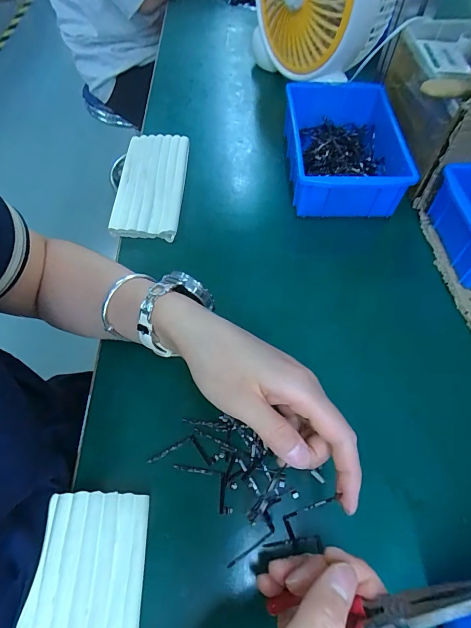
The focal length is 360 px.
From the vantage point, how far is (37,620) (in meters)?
0.236

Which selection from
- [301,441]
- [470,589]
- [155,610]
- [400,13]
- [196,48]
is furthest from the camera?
[196,48]

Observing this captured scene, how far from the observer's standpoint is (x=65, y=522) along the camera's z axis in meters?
0.267

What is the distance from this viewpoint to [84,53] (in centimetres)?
102.4

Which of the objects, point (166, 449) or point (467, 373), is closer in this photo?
point (166, 449)

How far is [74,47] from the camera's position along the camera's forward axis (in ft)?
3.402

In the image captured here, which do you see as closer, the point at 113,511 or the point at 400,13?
the point at 113,511

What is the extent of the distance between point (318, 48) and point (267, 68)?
0.101 meters

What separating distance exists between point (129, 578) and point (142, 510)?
42 millimetres

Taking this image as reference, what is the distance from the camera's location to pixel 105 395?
1.076 feet

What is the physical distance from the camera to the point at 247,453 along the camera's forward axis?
0.988 ft

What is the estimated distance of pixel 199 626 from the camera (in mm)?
249

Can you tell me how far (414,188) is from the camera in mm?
446

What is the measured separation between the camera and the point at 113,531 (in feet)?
0.871

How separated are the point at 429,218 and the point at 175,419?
38.0 centimetres

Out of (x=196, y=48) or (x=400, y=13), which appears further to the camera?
(x=196, y=48)

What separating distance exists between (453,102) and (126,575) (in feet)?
1.682

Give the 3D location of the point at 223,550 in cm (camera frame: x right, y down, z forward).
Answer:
(-0.9, 18.0, 27.1)

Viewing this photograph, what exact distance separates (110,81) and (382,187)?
3.193 feet

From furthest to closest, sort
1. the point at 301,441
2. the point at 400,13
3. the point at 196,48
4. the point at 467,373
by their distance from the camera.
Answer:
the point at 196,48 > the point at 400,13 > the point at 467,373 > the point at 301,441

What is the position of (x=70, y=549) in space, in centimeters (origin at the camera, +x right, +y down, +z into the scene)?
(-11.9, 17.0, 25.9)

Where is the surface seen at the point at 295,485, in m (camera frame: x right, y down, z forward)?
(0.049, 0.140, 0.291)

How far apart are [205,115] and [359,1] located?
24.8cm
